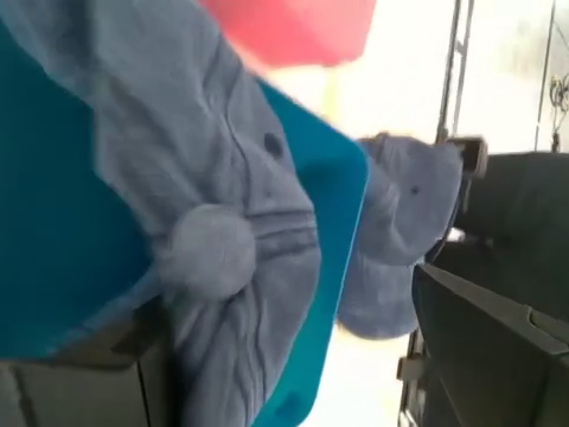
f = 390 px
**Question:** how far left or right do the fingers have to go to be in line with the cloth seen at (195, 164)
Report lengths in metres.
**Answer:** left by 0.030m

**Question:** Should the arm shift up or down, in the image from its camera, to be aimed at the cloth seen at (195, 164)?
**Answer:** up

